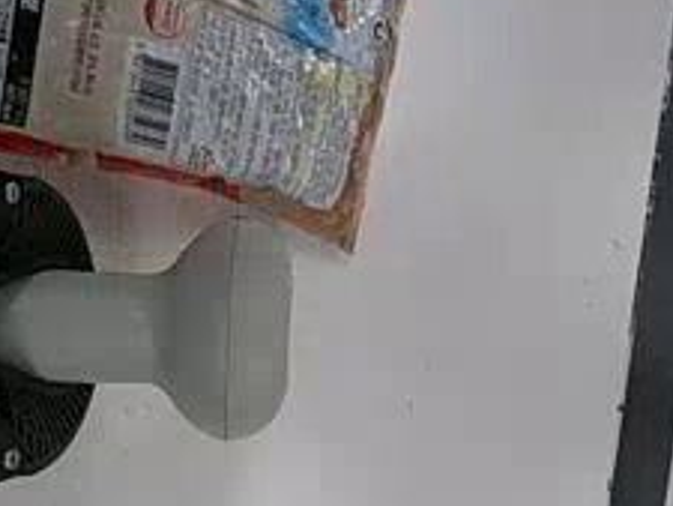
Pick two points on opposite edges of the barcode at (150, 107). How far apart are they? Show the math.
Real size ≈ 3.1 cm
Edge pixels: (143, 145), (159, 60)
Size in pixels = √((159 − 143)² + (145 − 60)²) = 86 px
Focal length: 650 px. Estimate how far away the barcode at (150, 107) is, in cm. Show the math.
Depth = focal length × real size ÷ size in pixels = 650 × 3.1 ÷ 86 = 23.4 cm
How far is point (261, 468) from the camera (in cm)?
31.7
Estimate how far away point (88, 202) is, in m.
0.264
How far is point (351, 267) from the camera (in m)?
0.342
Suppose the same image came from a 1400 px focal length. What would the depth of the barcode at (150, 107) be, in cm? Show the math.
Depth = focal length × real size ÷ size in pixels = 1400 × 3.1 ÷ 86 = 50.5 cm
